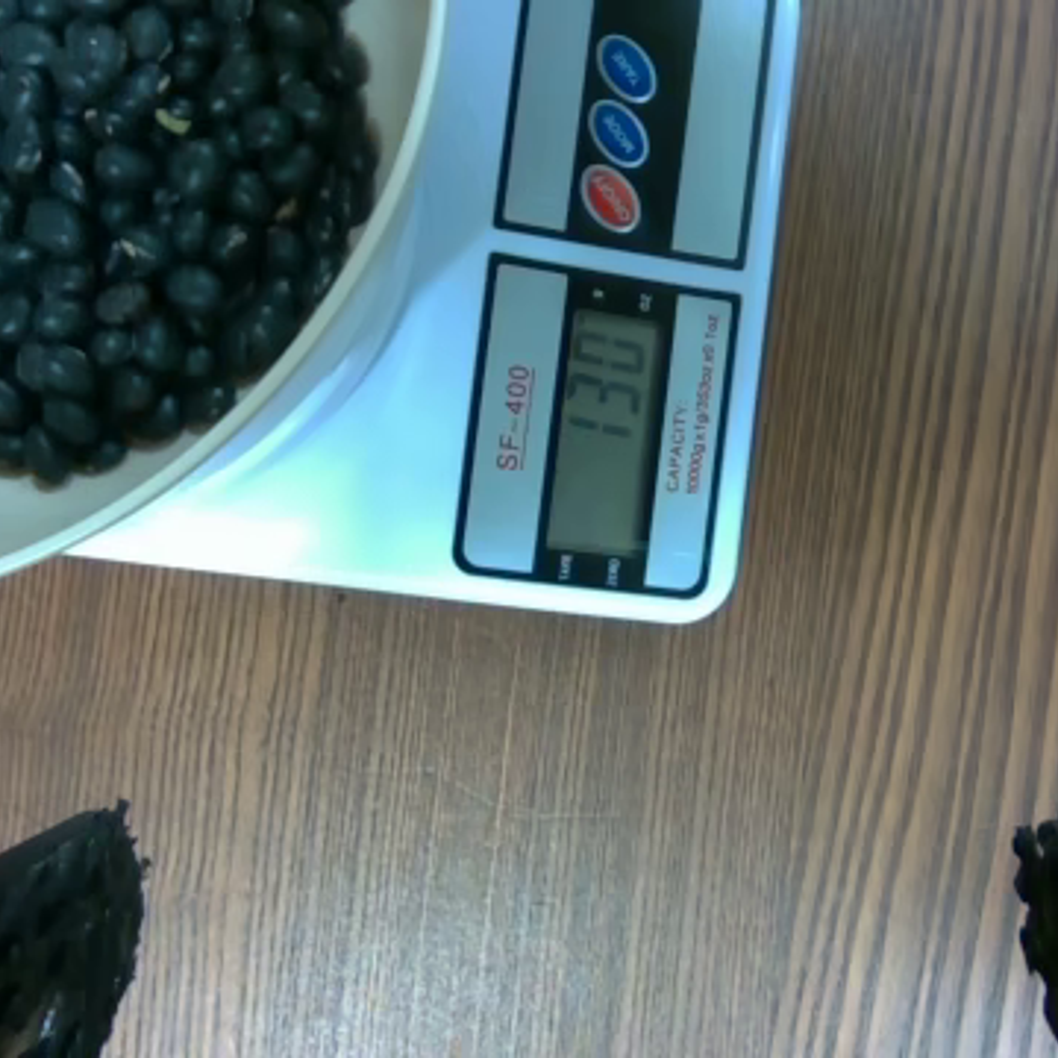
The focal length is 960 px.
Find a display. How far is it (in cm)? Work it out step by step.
Position in the image: (598, 489)
Opposite edges: (595, 554), (617, 314)
Size in the image = √((617 - 595)² + (554 - 314)²) = 241 px
Actual size ≈ 5.1 cm
Distance = focal length × actual size / size in the image = 960 × 5.1 / 241 = 20.3 cm
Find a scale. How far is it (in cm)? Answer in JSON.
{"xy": [506, 465], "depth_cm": 20.1}
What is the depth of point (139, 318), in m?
0.168
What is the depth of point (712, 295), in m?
0.207
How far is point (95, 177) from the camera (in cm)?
16.4
